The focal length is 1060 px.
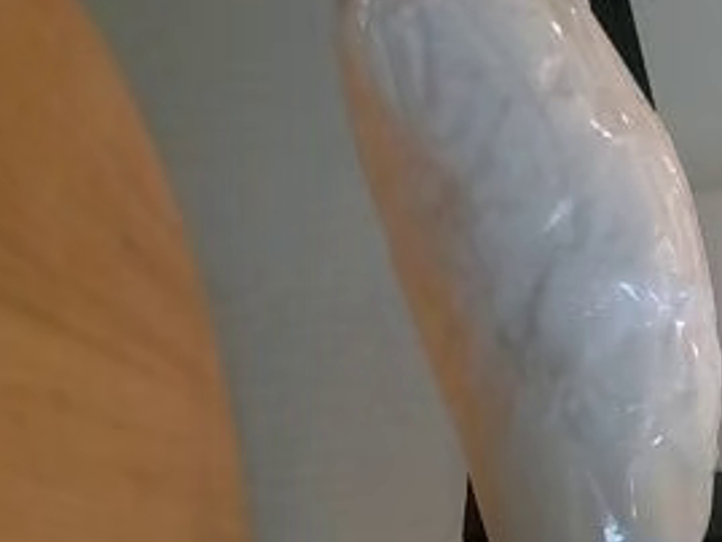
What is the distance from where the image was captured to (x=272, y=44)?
0.908 meters

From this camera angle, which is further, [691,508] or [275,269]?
[275,269]

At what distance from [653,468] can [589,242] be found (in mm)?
29

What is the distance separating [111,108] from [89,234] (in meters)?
0.071

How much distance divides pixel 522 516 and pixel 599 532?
0.033 ft

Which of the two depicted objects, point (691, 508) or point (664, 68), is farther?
point (664, 68)

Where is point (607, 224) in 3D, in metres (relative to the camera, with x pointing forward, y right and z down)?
(0.130, 0.031, -0.006)

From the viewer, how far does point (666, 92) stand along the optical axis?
800 mm

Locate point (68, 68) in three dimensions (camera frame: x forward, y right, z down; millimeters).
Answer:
(457, -119, -84)

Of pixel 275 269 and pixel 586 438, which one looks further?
pixel 275 269

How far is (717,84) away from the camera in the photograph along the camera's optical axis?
0.794m

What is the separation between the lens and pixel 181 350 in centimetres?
55.8

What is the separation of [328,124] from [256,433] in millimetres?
262

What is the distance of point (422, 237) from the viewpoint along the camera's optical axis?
0.452 feet

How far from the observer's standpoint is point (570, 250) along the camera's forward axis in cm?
13.0

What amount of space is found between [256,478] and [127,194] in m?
0.262

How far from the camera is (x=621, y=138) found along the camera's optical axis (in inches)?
5.22

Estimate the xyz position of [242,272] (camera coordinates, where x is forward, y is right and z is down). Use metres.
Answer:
(0.796, -0.083, 0.000)

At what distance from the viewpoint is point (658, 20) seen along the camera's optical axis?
838mm

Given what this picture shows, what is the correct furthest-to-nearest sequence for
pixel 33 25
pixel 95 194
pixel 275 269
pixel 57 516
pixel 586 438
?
pixel 275 269 > pixel 95 194 > pixel 33 25 > pixel 57 516 > pixel 586 438

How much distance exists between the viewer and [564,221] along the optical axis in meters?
0.130

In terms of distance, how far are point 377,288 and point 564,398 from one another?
0.636m

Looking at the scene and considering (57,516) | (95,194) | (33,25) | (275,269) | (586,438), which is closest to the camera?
(586,438)
